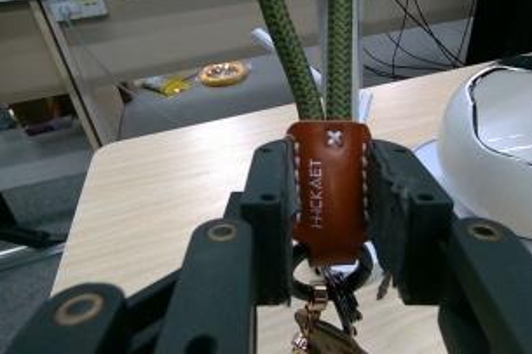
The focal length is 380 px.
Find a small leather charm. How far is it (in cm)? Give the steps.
Location: (328, 142)
Edges: (329, 121), (329, 264)
Size in pixels = 264 − 121 = 143 px
Real size ≈ 3.5 cm
Depth = focal length × real size / size in pixels = 380 × 3.5 / 143 = 9.3 cm
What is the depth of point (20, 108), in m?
1.79
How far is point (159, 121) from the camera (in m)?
1.82
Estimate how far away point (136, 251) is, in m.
0.30
